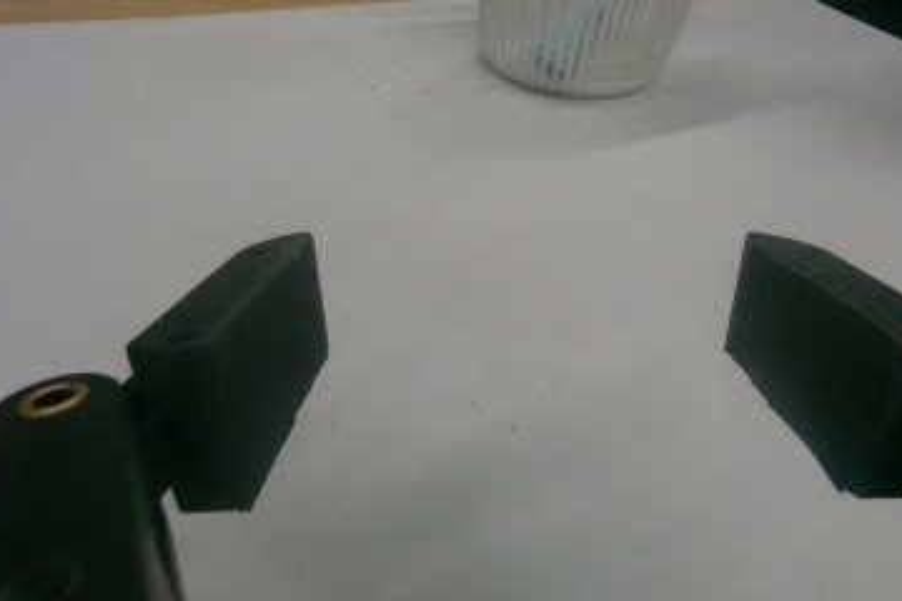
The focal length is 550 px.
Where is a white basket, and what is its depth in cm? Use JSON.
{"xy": [577, 46], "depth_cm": 30.4}
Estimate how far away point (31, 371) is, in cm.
15.5
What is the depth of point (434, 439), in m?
0.160
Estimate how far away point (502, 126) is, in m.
0.296
